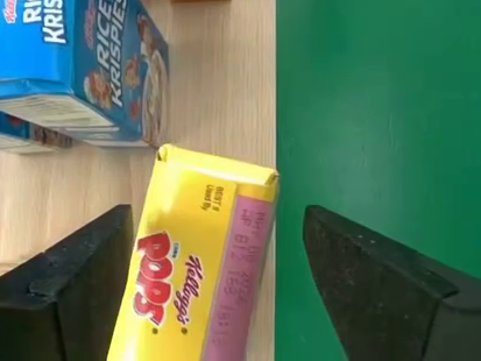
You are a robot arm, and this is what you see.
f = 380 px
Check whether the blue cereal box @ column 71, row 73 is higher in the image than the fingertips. yes
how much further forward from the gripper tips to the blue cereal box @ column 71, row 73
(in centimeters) 3.5 cm
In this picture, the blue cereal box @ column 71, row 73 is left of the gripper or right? left
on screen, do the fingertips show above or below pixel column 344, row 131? below
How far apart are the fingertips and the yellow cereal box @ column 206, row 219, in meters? 0.011 m
